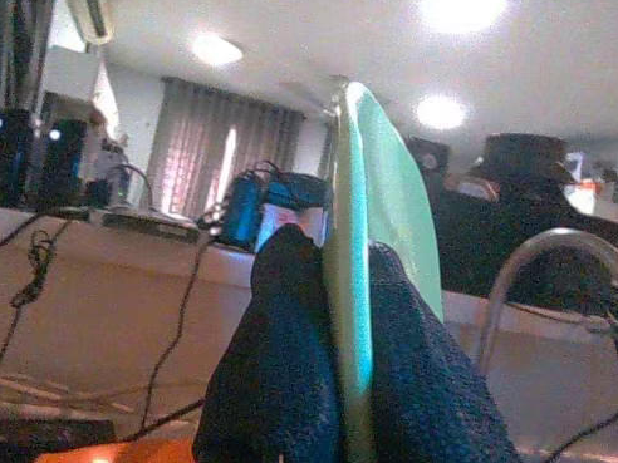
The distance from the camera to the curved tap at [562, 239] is 553 mm.
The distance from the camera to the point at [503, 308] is 609 mm.
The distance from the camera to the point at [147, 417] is 537 mm.
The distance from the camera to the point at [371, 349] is 65 mm.
